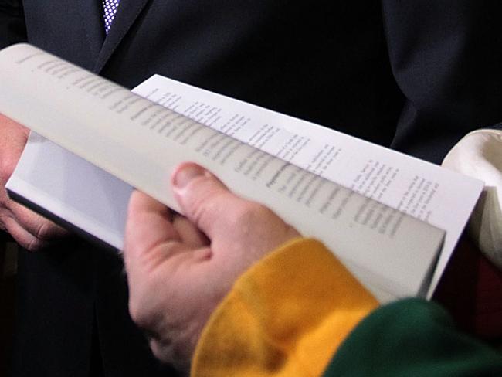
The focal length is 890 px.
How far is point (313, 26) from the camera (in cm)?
79.5
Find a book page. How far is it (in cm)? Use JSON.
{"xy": [334, 158], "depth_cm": 61.5}
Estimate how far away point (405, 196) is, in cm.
56.9
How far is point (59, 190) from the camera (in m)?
0.595
